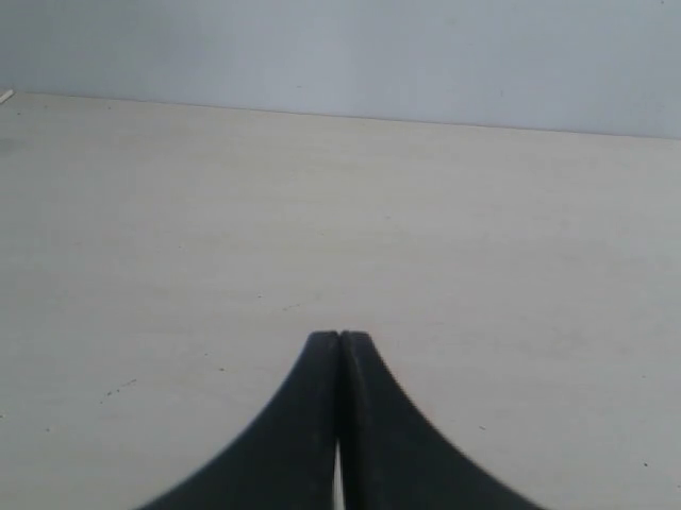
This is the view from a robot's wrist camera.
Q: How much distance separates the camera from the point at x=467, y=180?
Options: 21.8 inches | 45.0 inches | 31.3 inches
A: 21.8 inches
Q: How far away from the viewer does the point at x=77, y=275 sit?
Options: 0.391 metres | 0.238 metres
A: 0.391 metres
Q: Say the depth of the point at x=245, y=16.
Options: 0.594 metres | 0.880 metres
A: 0.594 metres
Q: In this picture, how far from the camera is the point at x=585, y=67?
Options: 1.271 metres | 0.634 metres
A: 0.634 metres
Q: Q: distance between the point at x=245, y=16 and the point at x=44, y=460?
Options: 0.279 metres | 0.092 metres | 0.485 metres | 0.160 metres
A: 0.485 metres
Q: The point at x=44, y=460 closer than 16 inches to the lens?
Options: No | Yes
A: Yes
